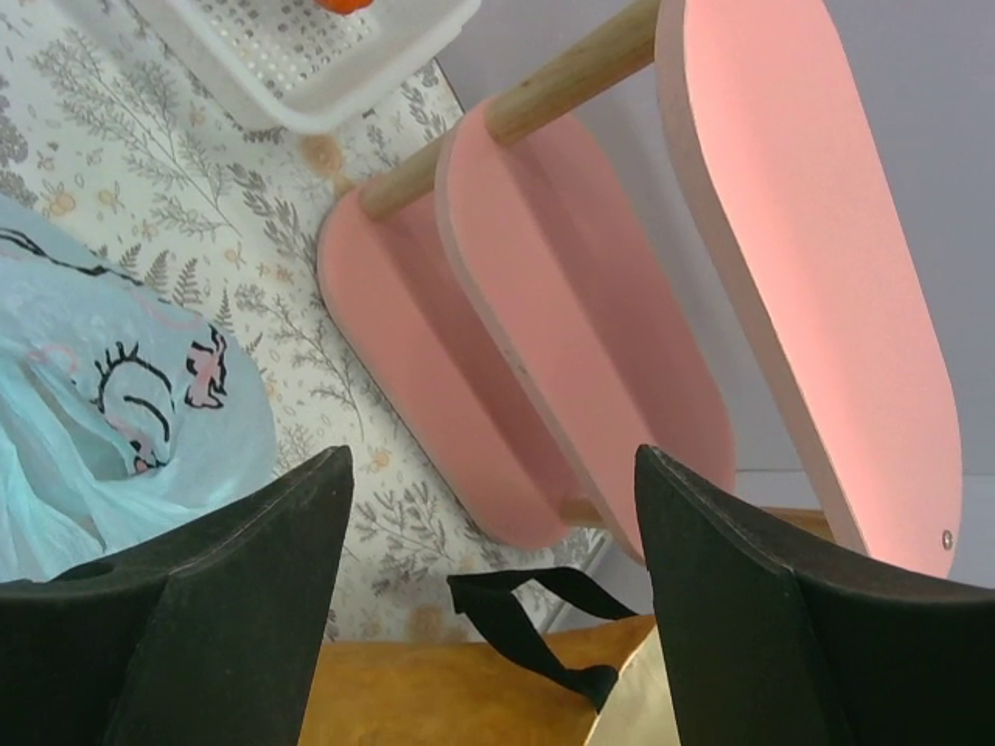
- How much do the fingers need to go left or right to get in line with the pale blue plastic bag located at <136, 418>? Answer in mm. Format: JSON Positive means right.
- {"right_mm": -149}
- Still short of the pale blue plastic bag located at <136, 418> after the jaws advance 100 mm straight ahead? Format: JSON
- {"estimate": false}
